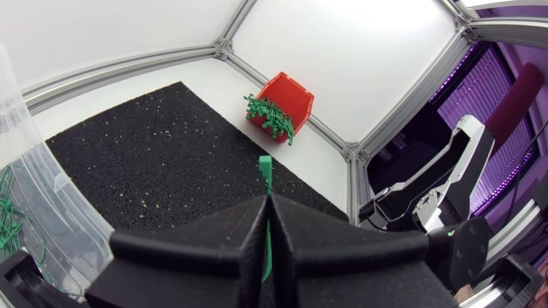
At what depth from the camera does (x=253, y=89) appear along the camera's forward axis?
2.667ft

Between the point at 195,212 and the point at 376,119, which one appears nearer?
the point at 195,212

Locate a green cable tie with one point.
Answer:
(264, 169)

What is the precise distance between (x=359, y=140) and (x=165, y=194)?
0.778 meters

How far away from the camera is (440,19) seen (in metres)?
0.560

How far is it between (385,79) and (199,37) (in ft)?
2.299

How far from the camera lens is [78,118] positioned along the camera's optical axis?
0.961 ft

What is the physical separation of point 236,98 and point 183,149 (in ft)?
1.094

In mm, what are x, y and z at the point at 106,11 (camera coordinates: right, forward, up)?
(-327, 280, 272)

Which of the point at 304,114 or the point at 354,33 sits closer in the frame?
the point at 304,114

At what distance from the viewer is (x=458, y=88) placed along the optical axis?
1898 millimetres

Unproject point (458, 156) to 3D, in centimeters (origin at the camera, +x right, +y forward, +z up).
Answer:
(34.4, 31.7, -1.2)

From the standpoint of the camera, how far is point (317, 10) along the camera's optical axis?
69.2 centimetres

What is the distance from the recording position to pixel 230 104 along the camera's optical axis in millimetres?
641

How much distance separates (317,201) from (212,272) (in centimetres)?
53.3

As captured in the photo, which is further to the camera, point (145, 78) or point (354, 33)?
point (354, 33)

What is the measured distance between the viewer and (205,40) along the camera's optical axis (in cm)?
73.3

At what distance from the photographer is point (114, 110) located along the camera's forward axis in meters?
0.347
